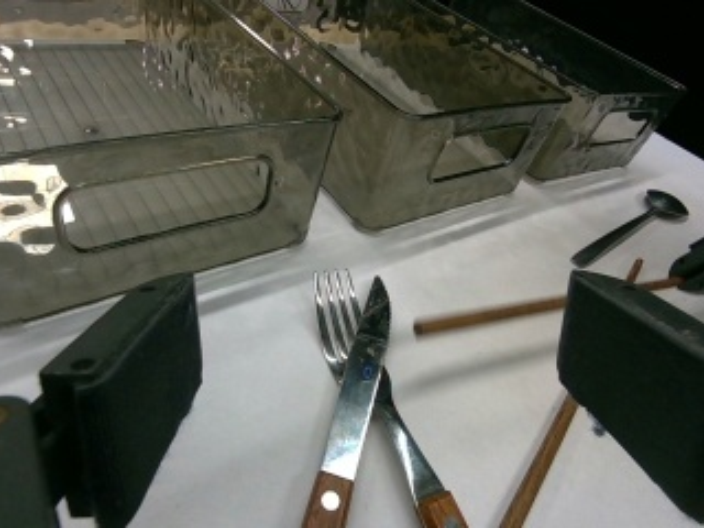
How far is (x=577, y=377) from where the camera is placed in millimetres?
92

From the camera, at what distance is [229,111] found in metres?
0.293

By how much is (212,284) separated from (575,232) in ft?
0.845

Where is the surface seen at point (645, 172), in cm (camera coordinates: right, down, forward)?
(27.9, -8.7, 45.7)

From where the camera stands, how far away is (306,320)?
0.222m

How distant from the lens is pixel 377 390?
19.7cm

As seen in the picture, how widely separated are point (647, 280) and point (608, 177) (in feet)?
0.460

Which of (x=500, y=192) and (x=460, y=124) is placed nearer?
(x=460, y=124)

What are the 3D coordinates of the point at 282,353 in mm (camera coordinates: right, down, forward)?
(-30, 39, 206)

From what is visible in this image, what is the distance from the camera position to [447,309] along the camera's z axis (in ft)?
0.827

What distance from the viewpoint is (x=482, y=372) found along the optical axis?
0.227 metres

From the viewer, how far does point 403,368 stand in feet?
0.709

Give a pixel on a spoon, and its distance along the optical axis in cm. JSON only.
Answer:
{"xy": [636, 225], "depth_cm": 36.7}

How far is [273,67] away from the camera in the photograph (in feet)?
0.797

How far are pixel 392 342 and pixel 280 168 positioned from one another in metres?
0.095

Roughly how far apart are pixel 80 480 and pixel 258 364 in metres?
0.134

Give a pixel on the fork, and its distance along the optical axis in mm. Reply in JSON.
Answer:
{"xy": [333, 304], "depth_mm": 231}

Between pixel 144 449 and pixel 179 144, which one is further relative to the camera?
pixel 179 144

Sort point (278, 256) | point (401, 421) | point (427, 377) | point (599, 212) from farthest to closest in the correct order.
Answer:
point (599, 212)
point (278, 256)
point (427, 377)
point (401, 421)
